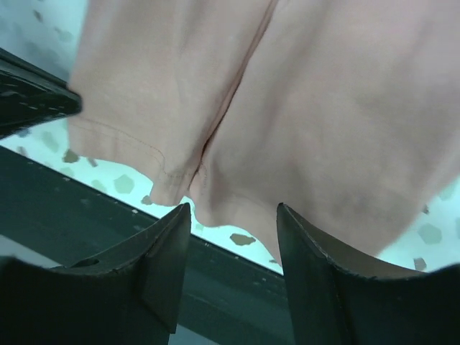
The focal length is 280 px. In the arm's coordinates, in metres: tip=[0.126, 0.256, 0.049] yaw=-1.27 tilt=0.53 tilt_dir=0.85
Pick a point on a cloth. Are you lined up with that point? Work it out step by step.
Cloth: at (318, 107)
Spot straight below the gripper: (250, 182)
Gap right in the image: about 0.036 m
Gap up in the image: about 0.049 m
Image right, in the arm's axes = (cos(yaw), sin(yaw)) = (cos(-1.27), sin(-1.27)) = (0.296, -0.955)
Image up, in the arm's axes = (-sin(yaw), cos(yaw)) = (0.955, 0.296)
Move = gap right * image right + gap up * image up = 0.036 * (0.296, -0.955) + 0.049 * (0.955, 0.296) = (0.057, -0.020) m
Goal = tip + move = (0.126, 0.256) + (0.057, -0.020) = (0.183, 0.236) m
Distance to move = sqrt(0.057^2 + (-0.020)^2) = 0.060 m
Lined up (within 0.02 m)? 0.060 >= 0.02, so no
